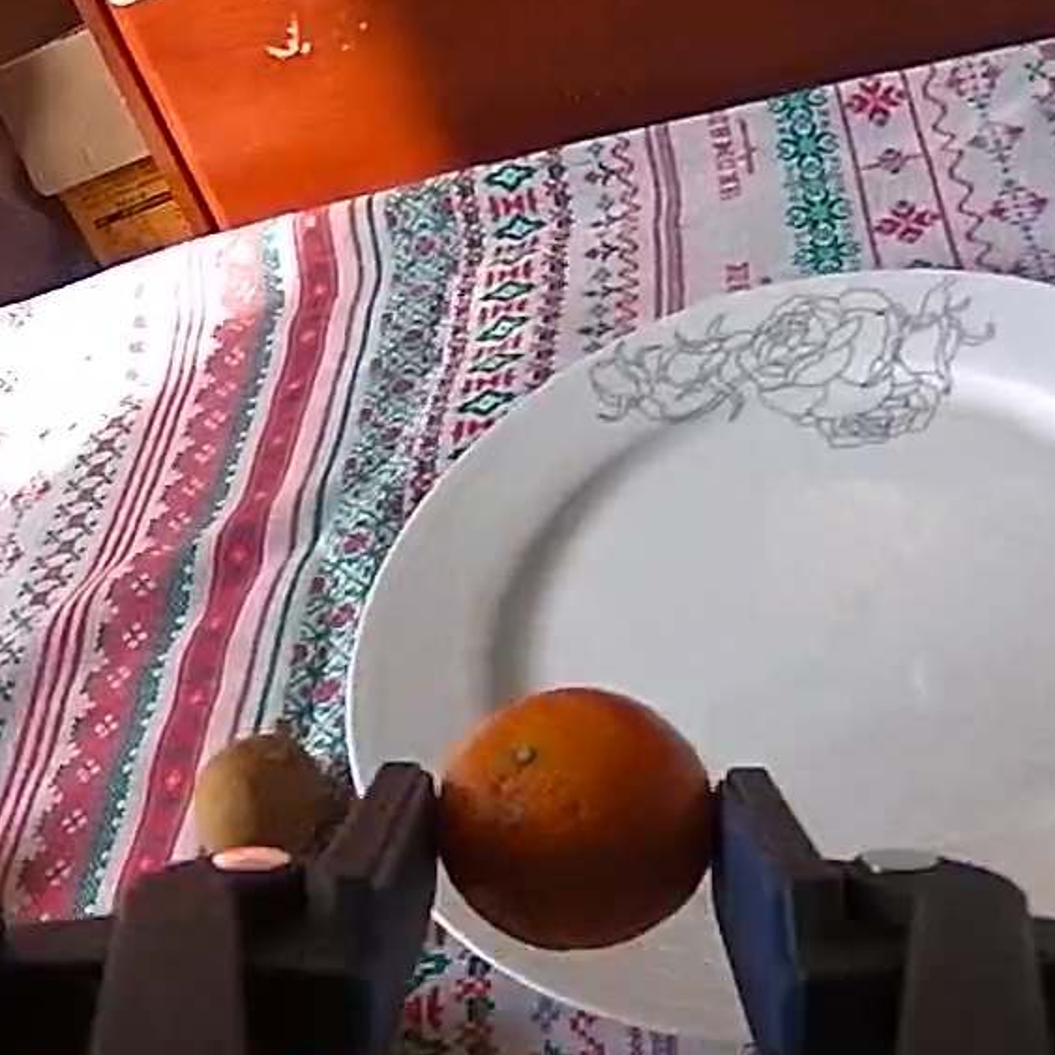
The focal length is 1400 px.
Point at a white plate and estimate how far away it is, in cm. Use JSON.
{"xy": [975, 559], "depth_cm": 28.6}
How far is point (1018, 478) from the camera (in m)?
0.298
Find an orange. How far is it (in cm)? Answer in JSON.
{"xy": [579, 821], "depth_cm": 13.7}
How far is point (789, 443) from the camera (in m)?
0.329
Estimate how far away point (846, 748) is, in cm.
26.2
